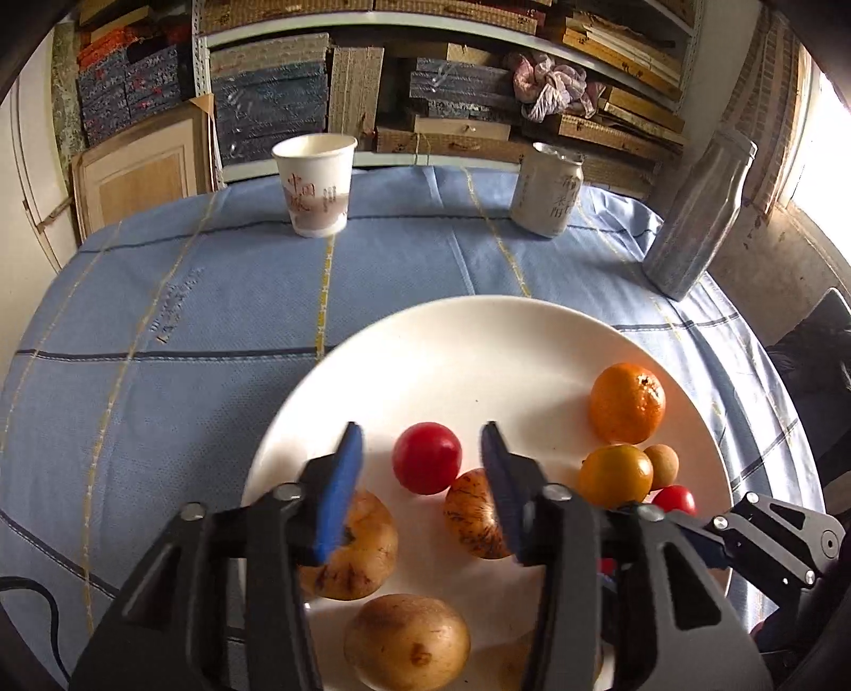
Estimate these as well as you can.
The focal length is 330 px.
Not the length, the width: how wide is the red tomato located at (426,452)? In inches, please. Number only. 1.1
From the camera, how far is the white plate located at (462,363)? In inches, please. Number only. 7.1
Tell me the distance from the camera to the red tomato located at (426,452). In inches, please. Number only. 4.9
